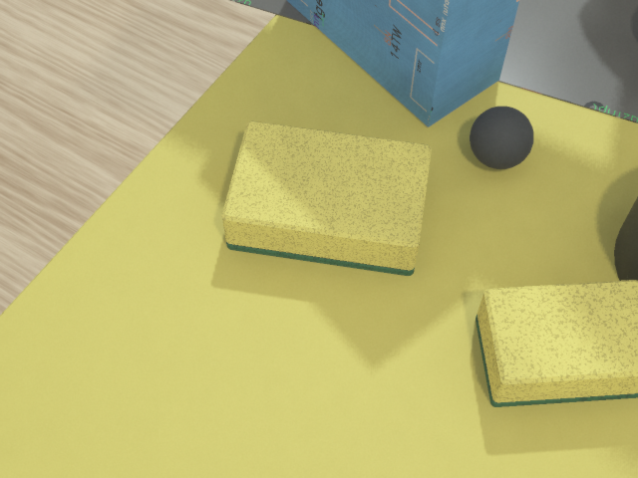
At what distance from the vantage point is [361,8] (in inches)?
22.55

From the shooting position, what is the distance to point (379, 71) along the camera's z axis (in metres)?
0.599

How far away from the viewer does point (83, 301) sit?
522 millimetres

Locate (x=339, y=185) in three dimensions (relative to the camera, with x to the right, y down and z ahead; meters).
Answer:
(0.012, -0.031, 0.522)

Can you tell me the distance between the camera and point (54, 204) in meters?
1.365

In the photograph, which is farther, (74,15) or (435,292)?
(74,15)

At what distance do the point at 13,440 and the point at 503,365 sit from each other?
0.865ft

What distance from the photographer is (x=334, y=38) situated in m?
0.624

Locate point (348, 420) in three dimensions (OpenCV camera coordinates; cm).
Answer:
(1.6, 9.9, 48.3)

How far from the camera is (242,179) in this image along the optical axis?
1.719ft

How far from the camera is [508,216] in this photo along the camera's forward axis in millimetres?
553

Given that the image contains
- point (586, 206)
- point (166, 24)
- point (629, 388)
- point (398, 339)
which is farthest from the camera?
point (166, 24)

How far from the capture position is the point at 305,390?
49.2cm

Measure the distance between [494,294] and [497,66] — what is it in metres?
0.183

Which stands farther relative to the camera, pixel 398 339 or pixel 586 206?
pixel 586 206

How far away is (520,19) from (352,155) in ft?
0.650

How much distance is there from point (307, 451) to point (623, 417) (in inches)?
6.80
